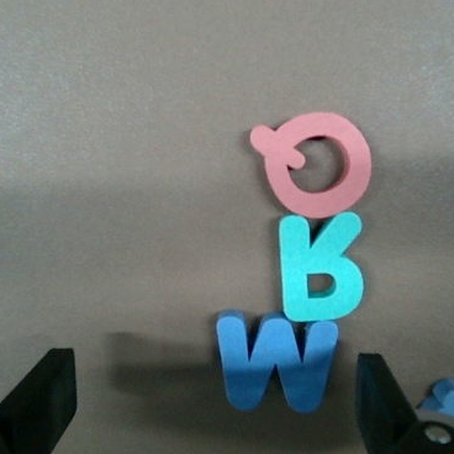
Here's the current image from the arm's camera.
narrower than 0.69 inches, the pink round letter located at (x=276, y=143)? no
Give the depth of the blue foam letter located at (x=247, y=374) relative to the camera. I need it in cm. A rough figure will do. 15 centimetres
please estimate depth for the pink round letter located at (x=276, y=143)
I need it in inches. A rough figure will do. 6 inches
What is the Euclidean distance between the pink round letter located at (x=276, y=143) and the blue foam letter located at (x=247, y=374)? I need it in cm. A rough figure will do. 7 centimetres
